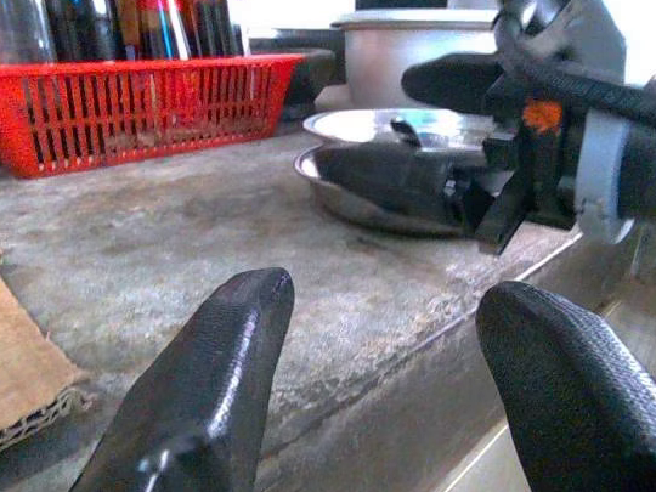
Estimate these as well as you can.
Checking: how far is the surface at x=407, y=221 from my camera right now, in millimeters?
Approximately 266 millimeters.

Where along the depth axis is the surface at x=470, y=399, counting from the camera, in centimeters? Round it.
Roughly 22 centimeters.

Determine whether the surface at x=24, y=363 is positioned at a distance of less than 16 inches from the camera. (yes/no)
Yes.

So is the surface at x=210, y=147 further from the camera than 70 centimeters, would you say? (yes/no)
No.

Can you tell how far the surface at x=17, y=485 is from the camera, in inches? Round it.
It's about 5 inches away.

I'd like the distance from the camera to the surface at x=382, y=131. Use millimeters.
363 millimeters.

